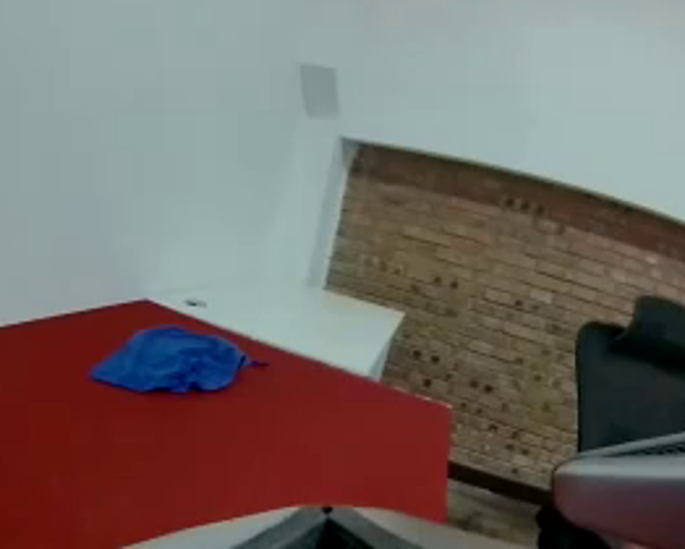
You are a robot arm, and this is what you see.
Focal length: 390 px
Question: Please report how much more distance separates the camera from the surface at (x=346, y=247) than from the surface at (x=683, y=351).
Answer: 95.8 centimetres

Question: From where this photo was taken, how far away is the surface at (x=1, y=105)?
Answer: 51.2 centimetres

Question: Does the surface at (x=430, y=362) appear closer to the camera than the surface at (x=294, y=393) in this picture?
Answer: no

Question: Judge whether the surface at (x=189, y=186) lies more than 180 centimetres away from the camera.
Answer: no

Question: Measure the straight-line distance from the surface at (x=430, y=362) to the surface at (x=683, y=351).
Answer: 106.3 centimetres

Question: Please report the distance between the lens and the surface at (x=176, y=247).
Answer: 106.3 centimetres

